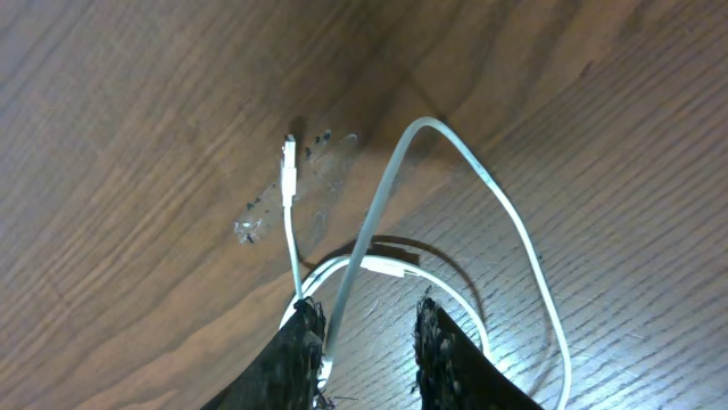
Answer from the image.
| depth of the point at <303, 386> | 7.7cm |
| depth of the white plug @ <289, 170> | 18.2cm |
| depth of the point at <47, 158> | 21.9cm |
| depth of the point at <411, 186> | 16.9cm |
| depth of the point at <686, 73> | 13.9cm |
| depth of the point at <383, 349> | 18.3cm |
